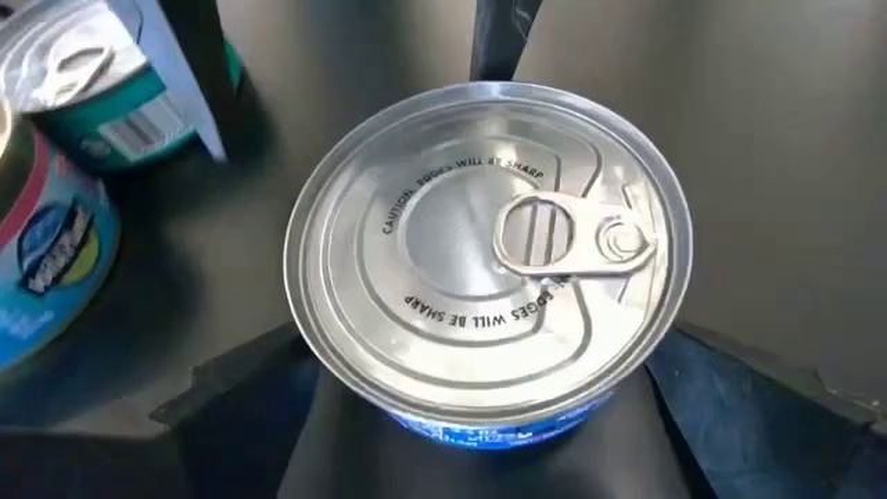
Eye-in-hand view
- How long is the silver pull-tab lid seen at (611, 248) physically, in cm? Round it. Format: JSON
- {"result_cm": 3}
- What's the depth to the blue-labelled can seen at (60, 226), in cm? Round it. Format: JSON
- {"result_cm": 12}
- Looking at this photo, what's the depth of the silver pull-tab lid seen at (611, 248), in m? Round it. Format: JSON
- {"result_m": 0.07}
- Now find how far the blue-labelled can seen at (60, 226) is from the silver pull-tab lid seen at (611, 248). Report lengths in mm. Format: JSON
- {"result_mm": 139}
